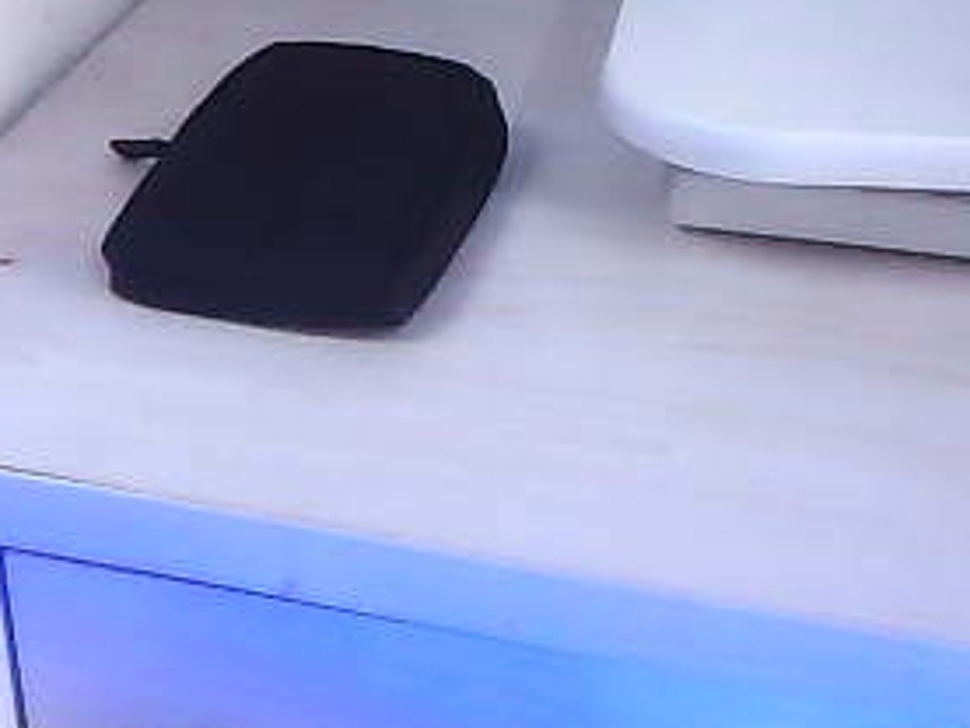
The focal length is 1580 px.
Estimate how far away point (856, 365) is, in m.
0.450
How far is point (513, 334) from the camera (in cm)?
46.7
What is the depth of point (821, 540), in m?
0.387
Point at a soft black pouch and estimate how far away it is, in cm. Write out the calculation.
Location: (313, 197)
Edge pixels: (160, 163), (479, 209)
Span in pixels = sqrt((479 - 160)^2 + (209 - 163)^2) = 322 px
True span: about 10.4 cm
Depth = focal length * true span / span in pixels = 1580 * 10.4 / 322 = 51.0 cm
